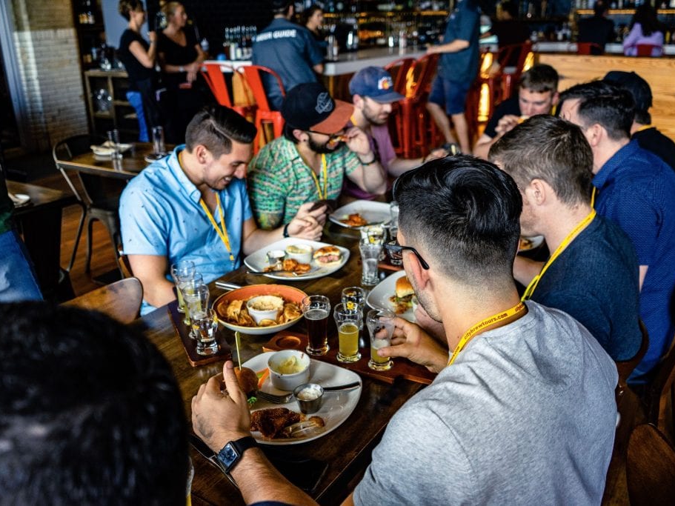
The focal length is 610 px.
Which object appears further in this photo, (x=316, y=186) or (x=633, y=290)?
(x=316, y=186)

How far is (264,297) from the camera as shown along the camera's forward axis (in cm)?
217

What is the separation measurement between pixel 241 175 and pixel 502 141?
1.19m

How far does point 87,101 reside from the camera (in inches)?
341

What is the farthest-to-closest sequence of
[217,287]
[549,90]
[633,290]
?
[549,90] > [217,287] > [633,290]

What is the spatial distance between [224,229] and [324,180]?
776 mm

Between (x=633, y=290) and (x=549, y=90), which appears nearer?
(x=633, y=290)

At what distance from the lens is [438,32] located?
10.4 m

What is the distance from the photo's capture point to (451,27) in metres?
6.62

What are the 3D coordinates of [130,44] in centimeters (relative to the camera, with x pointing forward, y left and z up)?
(656, 226, 227)

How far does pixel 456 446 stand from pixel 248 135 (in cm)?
193

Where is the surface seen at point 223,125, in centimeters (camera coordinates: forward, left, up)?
(262, 50, 55)

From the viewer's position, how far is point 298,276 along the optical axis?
240 cm

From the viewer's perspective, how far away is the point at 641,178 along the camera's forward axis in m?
2.51

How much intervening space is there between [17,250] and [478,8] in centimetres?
553

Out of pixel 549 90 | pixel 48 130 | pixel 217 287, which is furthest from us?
pixel 48 130

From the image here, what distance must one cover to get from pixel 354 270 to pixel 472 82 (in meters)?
5.10

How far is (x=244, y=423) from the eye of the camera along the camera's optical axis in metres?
1.36

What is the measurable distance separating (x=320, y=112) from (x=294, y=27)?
2.98 metres

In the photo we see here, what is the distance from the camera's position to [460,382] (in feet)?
3.82

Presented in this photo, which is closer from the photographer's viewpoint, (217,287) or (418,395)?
(418,395)

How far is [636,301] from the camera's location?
189cm

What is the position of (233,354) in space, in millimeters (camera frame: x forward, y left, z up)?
(1869, 324, -314)
